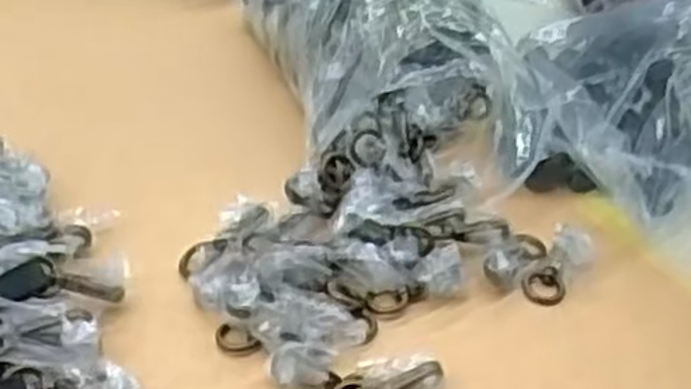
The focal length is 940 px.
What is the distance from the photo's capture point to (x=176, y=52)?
0.71 metres

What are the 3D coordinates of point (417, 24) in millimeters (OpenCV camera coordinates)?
(44, -104, 574)

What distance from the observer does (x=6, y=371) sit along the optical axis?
42.0cm

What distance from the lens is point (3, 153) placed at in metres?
0.56

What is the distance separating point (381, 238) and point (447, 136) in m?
0.14

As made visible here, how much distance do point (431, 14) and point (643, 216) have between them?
17.9cm

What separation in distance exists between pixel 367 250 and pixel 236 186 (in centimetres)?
10.6

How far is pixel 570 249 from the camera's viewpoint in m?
0.54

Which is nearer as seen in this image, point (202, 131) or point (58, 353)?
point (58, 353)

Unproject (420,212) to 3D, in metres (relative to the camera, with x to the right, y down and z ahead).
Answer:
(0.044, 0.011, 0.552)

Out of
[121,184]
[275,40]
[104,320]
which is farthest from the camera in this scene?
[275,40]

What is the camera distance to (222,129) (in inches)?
24.87

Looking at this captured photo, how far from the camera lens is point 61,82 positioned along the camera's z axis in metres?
0.67

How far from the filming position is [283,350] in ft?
1.50

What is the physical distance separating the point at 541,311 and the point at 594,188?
118 mm

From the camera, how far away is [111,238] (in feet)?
1.77

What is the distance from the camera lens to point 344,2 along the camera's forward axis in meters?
0.62

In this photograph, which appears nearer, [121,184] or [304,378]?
[304,378]

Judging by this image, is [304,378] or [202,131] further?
[202,131]

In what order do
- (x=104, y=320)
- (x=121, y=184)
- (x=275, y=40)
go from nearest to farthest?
(x=104, y=320) < (x=121, y=184) < (x=275, y=40)

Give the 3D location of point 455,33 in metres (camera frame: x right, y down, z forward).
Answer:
(0.067, -0.098, 0.569)

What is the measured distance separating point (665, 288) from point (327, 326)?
0.670 feet

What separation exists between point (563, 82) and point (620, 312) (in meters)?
0.16
